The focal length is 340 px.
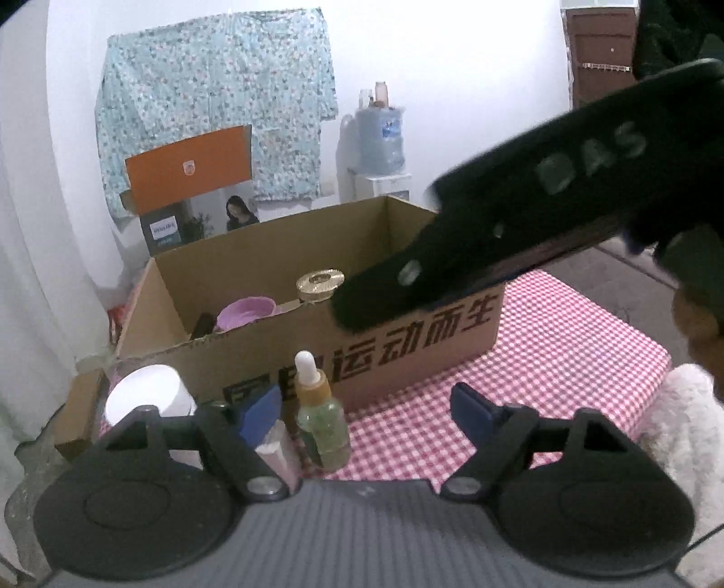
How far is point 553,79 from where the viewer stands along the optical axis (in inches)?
80.19

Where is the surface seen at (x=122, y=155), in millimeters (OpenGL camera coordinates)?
(-1279, 812, -1305)

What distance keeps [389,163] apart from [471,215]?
184.4cm

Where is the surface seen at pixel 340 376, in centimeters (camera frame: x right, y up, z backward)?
(-1.8, -4.9, -24.2)

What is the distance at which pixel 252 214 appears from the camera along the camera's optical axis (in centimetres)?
119.8

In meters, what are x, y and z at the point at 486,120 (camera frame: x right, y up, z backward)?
(0.865, 1.340, -2.020)

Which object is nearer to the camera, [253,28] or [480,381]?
[480,381]

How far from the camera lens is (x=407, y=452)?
0.232 m

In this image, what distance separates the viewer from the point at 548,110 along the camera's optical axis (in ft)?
7.082

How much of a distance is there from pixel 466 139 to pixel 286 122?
1.213m

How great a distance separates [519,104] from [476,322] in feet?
8.551

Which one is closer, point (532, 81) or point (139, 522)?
point (139, 522)

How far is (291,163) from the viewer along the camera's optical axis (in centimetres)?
173.2

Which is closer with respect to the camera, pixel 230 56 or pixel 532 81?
pixel 230 56

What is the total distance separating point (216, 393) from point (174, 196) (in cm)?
106.9

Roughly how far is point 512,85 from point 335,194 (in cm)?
162.5

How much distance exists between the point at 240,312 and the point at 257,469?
0.357 m

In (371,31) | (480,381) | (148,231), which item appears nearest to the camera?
(480,381)

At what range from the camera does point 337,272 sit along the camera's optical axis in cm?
40.7

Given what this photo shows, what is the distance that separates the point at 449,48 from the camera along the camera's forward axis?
167.7 centimetres

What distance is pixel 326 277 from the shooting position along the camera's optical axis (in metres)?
0.400

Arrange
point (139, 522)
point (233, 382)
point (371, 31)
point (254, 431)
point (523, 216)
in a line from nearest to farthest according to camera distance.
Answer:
point (139, 522) → point (523, 216) → point (254, 431) → point (233, 382) → point (371, 31)

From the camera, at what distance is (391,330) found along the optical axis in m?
0.243
